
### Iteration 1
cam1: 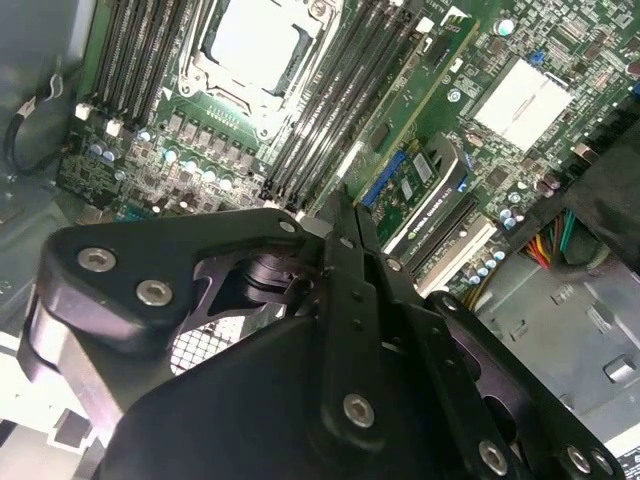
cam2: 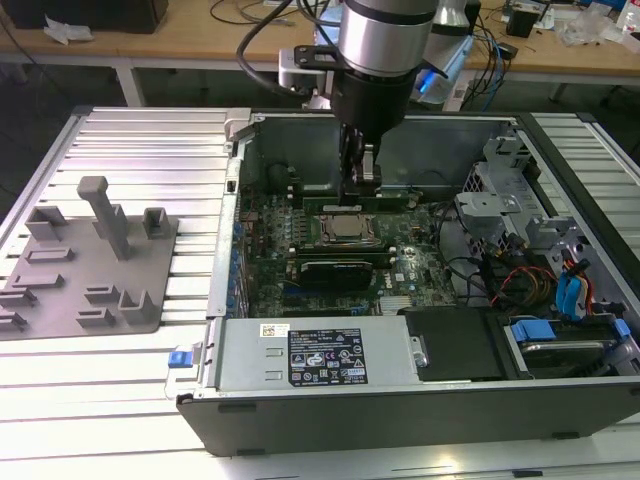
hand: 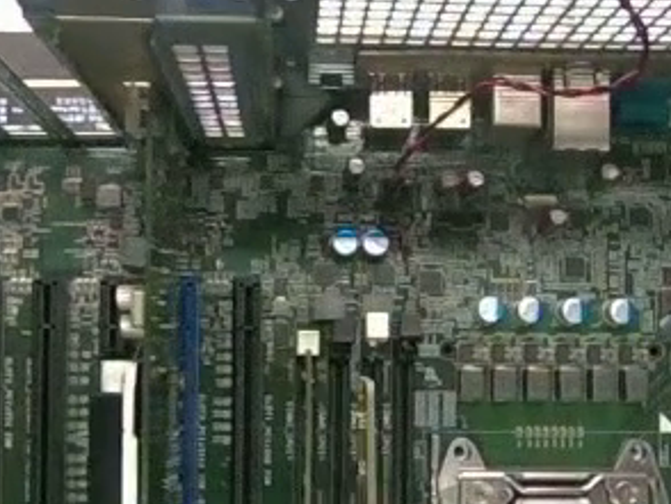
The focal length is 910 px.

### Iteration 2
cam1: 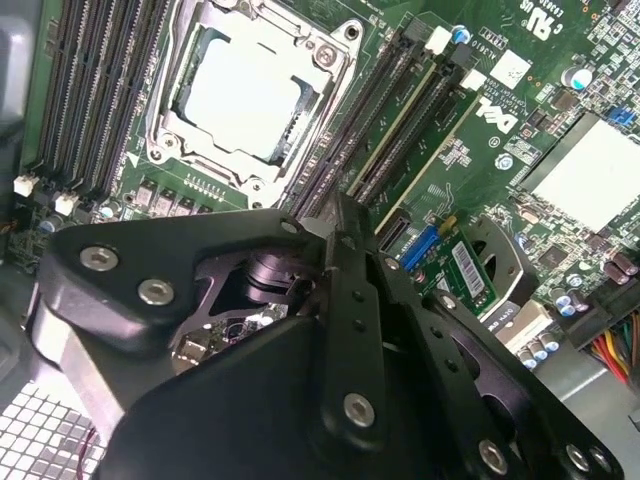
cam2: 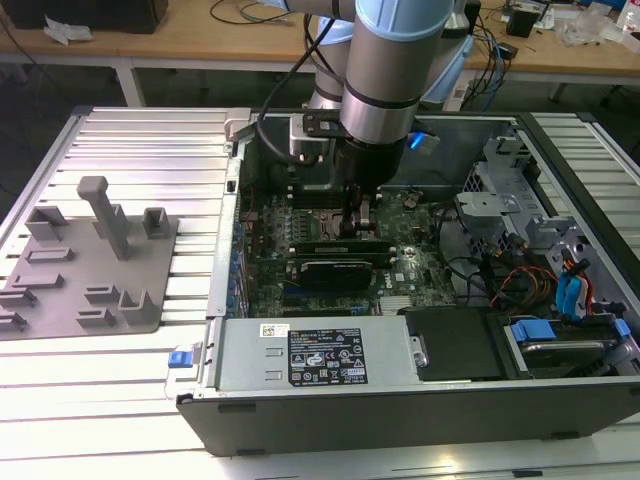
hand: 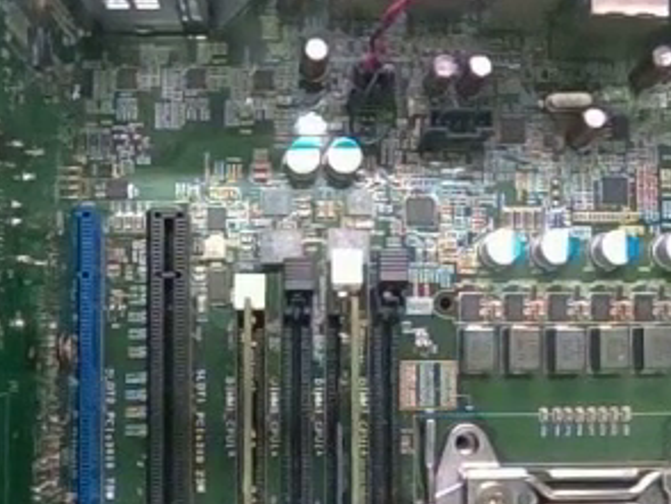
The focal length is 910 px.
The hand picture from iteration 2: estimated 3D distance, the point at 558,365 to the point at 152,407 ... 92 millimeters.
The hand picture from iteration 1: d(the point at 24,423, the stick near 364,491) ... 108 millimeters.
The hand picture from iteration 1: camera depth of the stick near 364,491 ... 276 millimeters.
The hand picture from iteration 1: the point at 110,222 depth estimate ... 286 millimeters.
